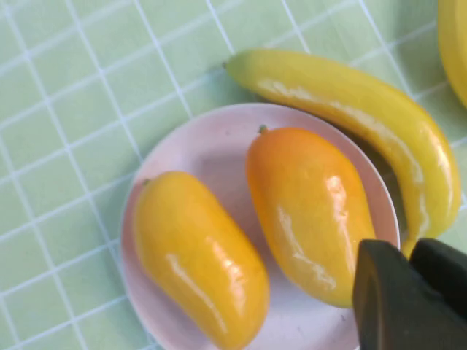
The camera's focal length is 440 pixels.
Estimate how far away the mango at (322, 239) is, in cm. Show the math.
Real size ~ 10.8 cm
Edges: (285, 127), (345, 307)
Apparent size = sqrt((345 - 285)**2 + (307 - 127)**2) = 190 px
Distance from the camera = focal length * real size / apparent size = 440 * 10.8 / 190 = 25.0 cm
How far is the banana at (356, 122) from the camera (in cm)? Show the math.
Real size ~ 14.5 cm
Edges: (286, 51), (452, 221)
Apparent size = sqrt((452 - 286)**2 + (221 - 51)**2) = 238 px
Distance from the camera = focal length * real size / apparent size = 440 * 14.5 / 238 = 26.8 cm
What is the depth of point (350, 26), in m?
0.304
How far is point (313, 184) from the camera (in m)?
0.245
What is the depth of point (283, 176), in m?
0.249
